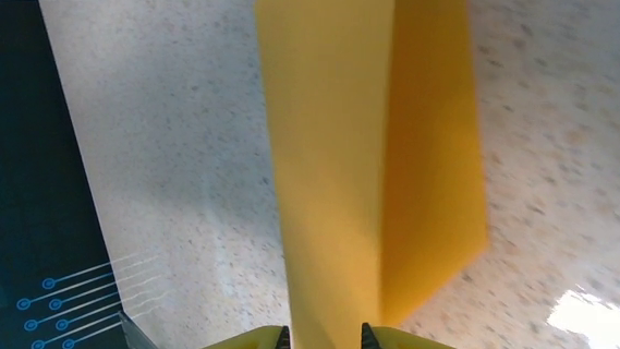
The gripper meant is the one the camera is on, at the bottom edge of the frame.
What's the approach distance from the fingertips to the creased orange-yellow paper sheet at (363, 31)? Measure in cm.
=> 9.1 centimeters
In the gripper's frame, what is the left/right and up/down move toward the creased orange-yellow paper sheet? Measure in cm.
=> 1.4 centimeters to the right / 5.5 centimeters up
